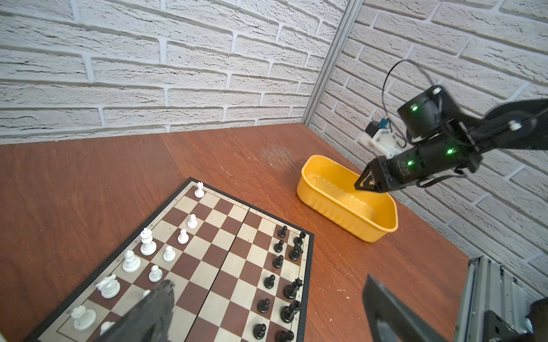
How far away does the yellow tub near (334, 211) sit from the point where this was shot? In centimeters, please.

~45.1 cm

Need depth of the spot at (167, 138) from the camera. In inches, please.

~20.3 in

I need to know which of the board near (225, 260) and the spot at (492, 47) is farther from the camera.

the spot at (492, 47)

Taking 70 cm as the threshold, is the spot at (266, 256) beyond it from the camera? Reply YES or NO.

NO

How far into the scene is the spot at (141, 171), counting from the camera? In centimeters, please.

~41.2 cm

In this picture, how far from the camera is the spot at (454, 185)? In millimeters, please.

~580 mm

